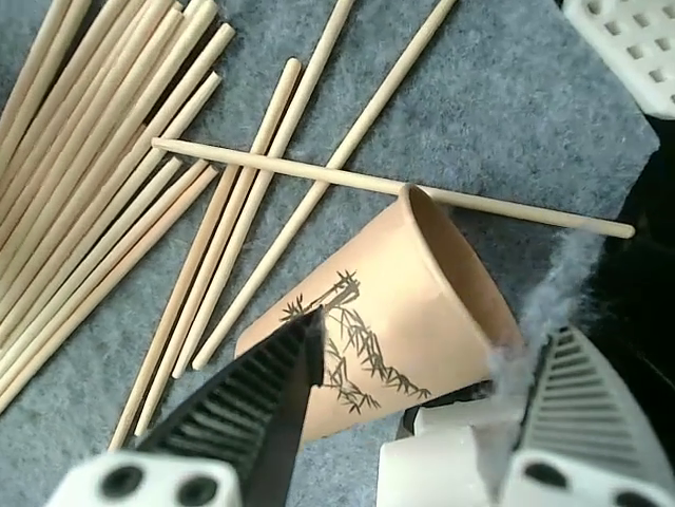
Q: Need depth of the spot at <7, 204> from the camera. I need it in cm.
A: about 21.7 cm
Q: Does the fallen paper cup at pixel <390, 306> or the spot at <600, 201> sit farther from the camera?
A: the spot at <600, 201>
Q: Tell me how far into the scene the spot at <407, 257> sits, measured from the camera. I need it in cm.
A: about 13.1 cm
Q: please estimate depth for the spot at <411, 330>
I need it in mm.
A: about 133 mm
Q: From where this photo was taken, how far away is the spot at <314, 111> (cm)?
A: about 19.3 cm
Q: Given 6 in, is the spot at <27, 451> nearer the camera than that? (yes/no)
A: no
